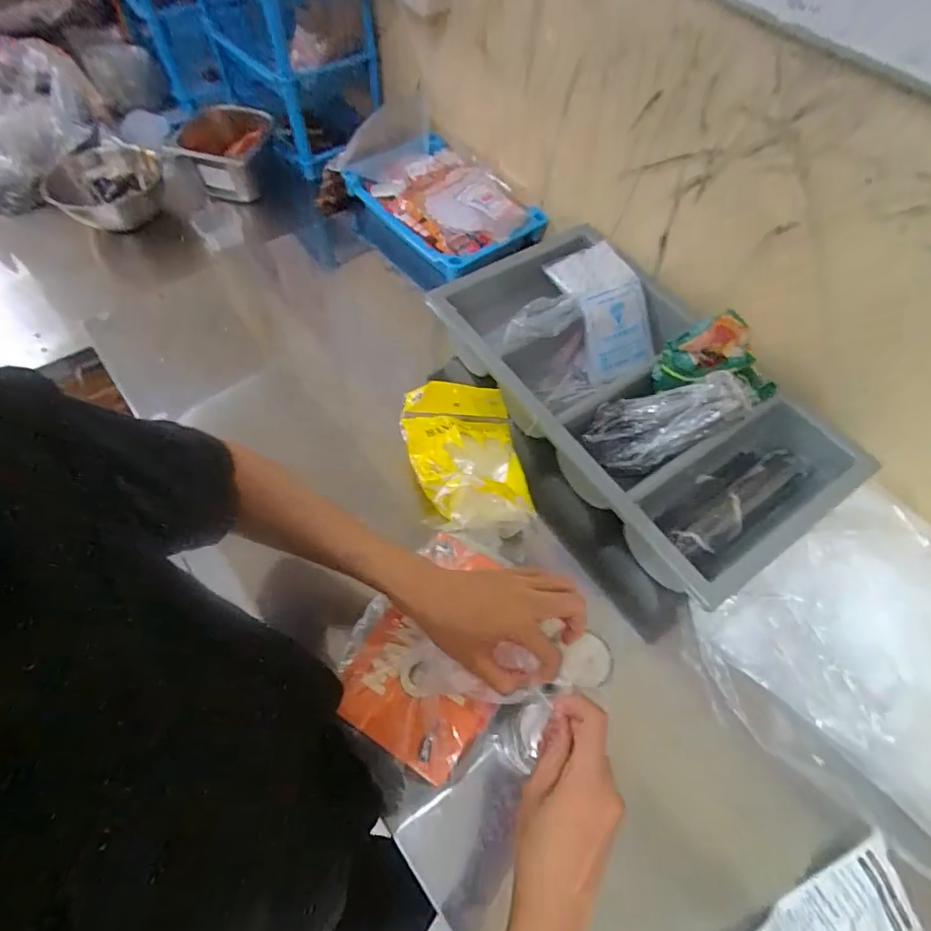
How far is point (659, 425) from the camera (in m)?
0.572
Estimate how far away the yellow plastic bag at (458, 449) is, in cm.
60.8
